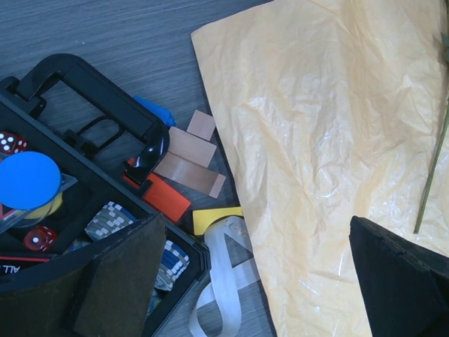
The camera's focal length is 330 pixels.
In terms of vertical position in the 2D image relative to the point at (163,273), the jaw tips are further up.
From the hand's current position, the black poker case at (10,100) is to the left.
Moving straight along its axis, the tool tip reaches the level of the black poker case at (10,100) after 149 millimetres.
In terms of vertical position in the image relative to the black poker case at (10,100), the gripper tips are further down.
